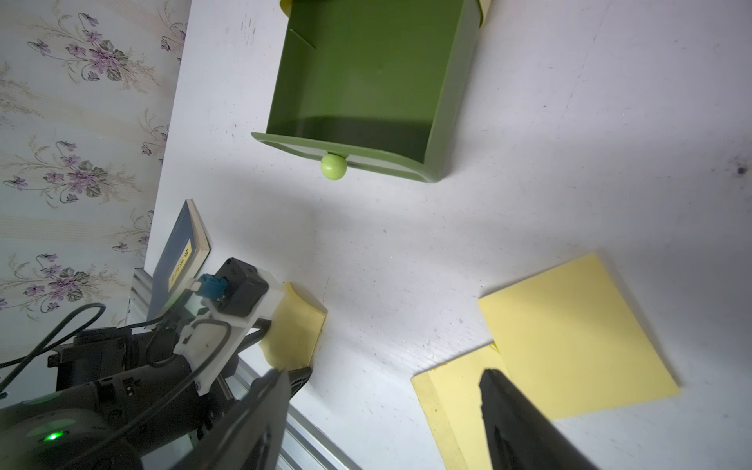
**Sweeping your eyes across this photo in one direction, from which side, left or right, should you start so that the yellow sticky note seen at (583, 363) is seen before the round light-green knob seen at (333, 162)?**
Right.

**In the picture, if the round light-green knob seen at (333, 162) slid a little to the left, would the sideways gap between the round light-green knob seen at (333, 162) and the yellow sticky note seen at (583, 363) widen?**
Yes.

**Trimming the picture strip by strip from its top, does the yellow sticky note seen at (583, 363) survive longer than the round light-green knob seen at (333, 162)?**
Yes.

